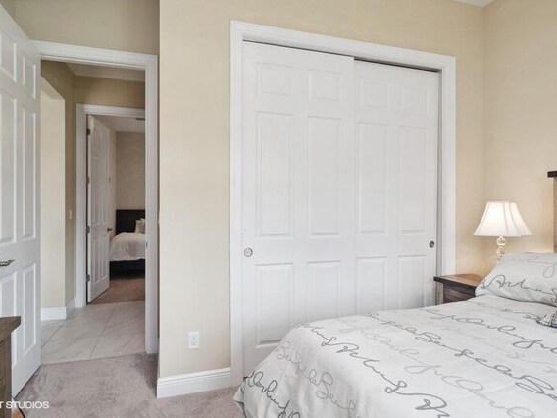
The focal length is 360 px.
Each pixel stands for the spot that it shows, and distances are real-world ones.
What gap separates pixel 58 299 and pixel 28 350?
5.03 feet

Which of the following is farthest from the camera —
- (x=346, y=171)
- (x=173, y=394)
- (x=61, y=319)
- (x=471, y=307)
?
(x=61, y=319)

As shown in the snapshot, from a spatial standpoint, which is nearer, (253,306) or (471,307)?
(471,307)

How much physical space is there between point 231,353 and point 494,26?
324 centimetres

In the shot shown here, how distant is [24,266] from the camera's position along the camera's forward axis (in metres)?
2.29

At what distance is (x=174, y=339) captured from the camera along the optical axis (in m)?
2.23

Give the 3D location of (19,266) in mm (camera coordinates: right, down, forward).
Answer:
(-1610, 356, 2220)

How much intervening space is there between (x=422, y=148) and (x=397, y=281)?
1071 millimetres

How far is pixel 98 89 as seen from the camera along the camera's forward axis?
4.03 m

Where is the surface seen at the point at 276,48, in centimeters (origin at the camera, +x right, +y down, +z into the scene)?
(-2, -110, 247)

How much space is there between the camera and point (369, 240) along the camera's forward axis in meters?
2.73

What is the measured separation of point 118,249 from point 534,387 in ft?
19.9

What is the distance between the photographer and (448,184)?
2885 millimetres

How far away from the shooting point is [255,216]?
243 cm

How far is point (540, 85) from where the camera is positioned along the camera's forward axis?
8.39 ft

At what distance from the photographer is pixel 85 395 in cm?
225

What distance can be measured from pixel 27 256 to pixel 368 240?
7.75 feet

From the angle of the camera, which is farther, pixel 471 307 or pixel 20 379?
pixel 20 379

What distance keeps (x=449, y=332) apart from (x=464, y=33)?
8.50 feet

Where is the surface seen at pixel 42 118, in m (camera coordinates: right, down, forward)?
(-2.49, -0.96, 3.78)

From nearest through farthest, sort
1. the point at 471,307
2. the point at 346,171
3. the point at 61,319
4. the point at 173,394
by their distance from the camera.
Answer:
the point at 471,307 → the point at 173,394 → the point at 346,171 → the point at 61,319

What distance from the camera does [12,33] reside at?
6.93ft
